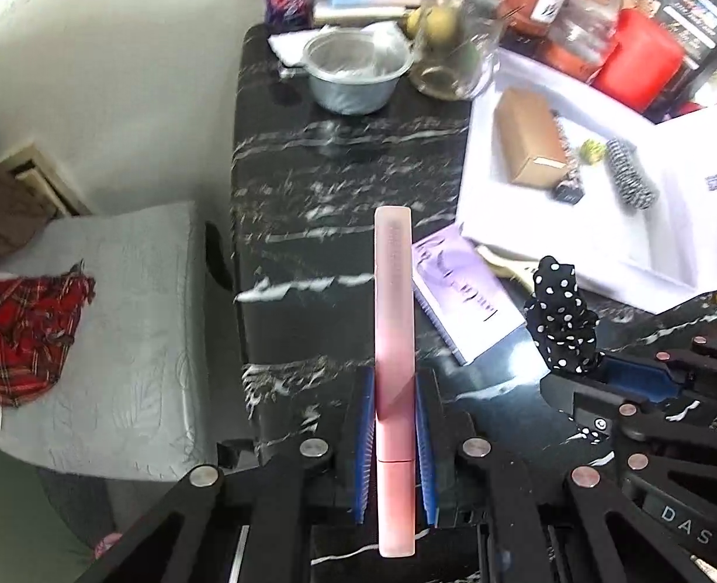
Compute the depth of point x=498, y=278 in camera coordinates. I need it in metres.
Roughly 0.262 m.
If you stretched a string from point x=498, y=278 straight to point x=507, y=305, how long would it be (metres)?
Roughly 0.034 m.
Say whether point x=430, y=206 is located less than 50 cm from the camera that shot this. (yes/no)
Yes.
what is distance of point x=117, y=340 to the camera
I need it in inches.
Roughly 19.5 in.
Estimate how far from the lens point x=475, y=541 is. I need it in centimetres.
Roughly 19.2 cm.
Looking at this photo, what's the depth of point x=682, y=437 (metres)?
Roughly 0.073 m.
